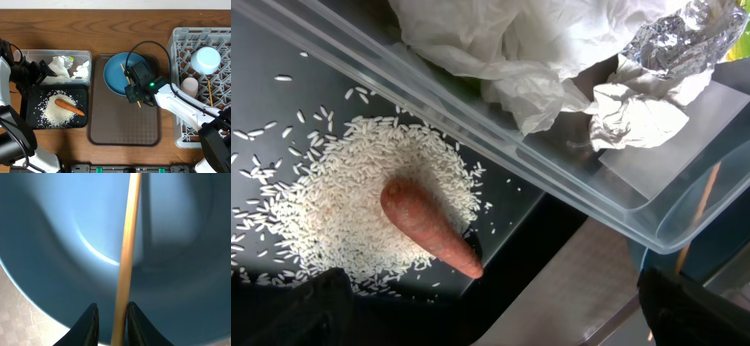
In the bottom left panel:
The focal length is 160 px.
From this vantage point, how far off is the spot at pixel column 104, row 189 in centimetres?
13.2 centimetres.
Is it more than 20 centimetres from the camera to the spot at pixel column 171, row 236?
No.
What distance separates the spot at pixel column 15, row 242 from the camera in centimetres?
10.5 centimetres.
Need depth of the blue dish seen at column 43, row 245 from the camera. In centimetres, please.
12.2 centimetres.
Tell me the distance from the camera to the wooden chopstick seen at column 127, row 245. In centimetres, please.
8.9 centimetres.
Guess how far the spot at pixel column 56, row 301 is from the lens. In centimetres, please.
10.3 centimetres.
